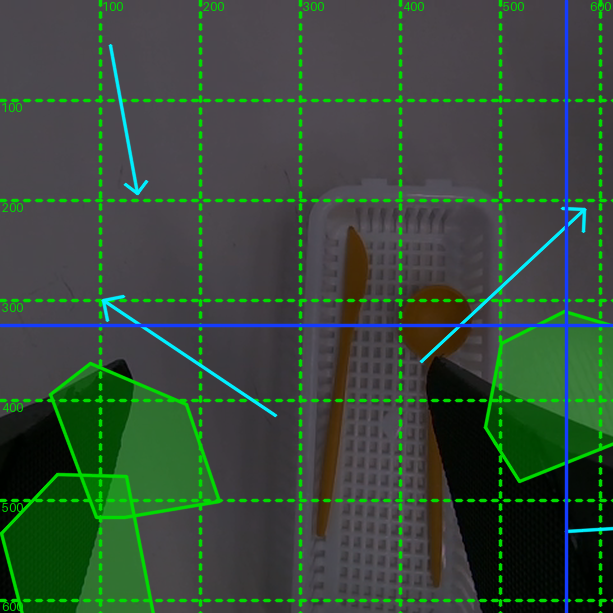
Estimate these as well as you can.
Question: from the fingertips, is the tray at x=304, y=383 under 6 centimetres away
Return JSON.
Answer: {"estimate": false}

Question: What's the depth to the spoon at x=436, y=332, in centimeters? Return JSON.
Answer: {"estimate_cm": 29.0}

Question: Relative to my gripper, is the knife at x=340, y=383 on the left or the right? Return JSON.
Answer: {"estimate": "right"}

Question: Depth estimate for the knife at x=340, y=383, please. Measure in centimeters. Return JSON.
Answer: {"estimate_cm": 30.4}

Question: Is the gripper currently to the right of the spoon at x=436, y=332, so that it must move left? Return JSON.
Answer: {"estimate": false}

